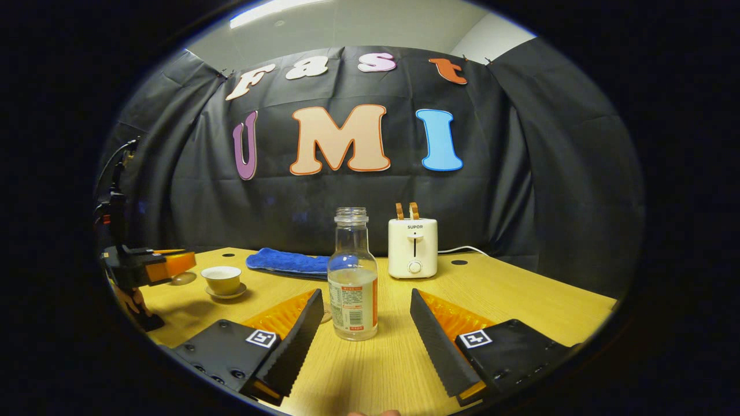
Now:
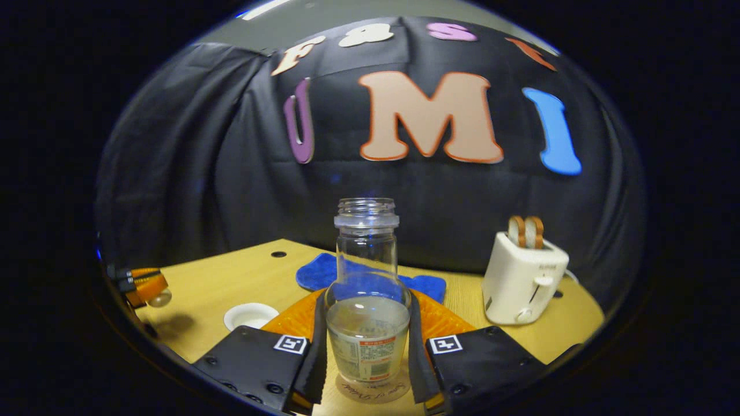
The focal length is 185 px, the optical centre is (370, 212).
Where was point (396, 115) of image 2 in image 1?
[315, 142]
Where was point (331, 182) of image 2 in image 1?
[267, 193]
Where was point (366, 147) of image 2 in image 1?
[294, 165]
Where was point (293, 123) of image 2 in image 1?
[241, 146]
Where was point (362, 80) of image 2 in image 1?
[295, 114]
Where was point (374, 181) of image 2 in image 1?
[299, 190]
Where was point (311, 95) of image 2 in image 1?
[257, 124]
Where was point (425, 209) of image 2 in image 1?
[336, 207]
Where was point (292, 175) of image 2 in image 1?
[236, 190]
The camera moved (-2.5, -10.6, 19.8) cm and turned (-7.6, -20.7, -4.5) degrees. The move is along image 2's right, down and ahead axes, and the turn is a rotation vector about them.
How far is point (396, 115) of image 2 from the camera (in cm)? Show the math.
Match in image 1: (315, 142)
Lens distortion: too large to triangulate
Estimated depth ≈ 46.4 cm
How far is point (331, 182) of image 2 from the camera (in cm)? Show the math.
Match in image 1: (267, 193)
Lens distortion: too large to triangulate
Estimated depth ≈ 59.0 cm
